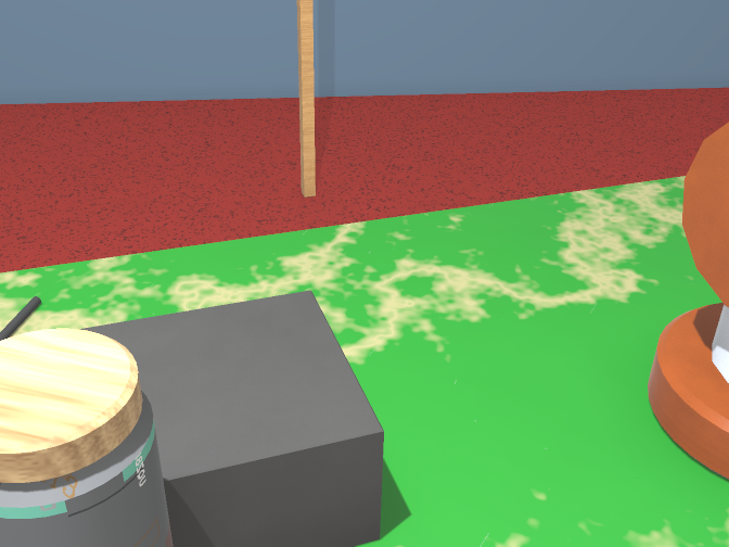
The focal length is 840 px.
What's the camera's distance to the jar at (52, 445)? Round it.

About 23 cm.

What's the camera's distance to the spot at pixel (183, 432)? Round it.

About 35 cm.

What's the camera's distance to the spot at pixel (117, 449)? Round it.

About 25 cm.

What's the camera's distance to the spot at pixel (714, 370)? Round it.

About 45 cm.

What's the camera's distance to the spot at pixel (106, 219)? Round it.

About 228 cm.

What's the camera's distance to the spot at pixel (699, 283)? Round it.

About 59 cm.

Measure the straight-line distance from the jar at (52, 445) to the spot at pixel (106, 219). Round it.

About 215 cm.

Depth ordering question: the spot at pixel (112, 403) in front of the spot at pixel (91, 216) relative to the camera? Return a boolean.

True

